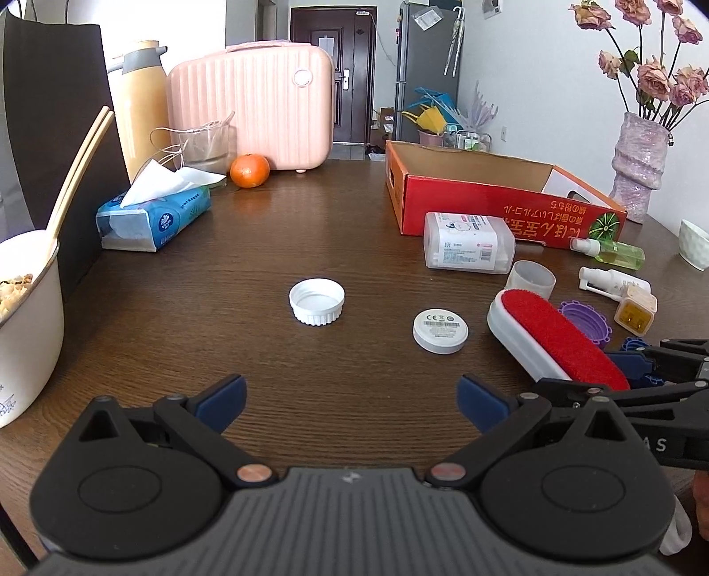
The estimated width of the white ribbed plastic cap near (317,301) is 4.1 cm.
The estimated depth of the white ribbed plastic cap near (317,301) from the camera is 24.4 cm.
